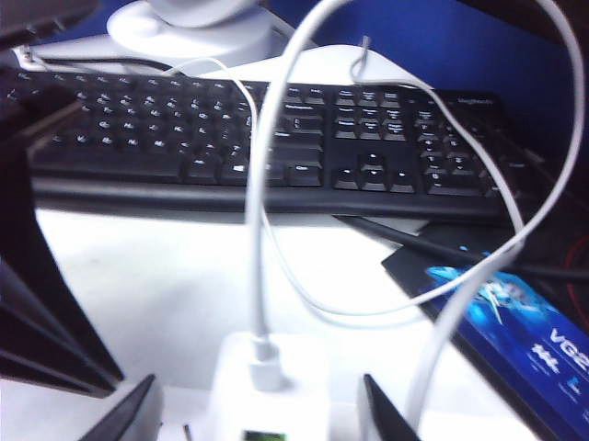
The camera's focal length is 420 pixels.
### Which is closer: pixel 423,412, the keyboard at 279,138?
pixel 423,412

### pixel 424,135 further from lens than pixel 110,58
no

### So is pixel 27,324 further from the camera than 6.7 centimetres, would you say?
yes

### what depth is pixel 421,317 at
24.8 centimetres

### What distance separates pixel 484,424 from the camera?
20.8 centimetres

